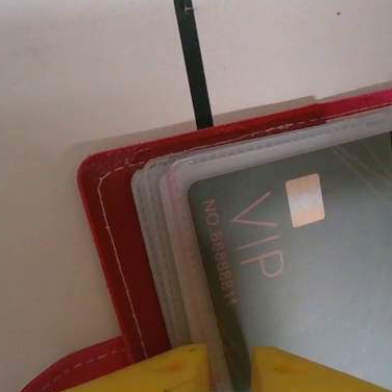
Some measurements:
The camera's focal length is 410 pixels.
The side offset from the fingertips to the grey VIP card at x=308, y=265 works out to 2 cm right.
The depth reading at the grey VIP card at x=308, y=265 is 10 cm.
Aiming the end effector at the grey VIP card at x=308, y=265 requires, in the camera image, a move up.
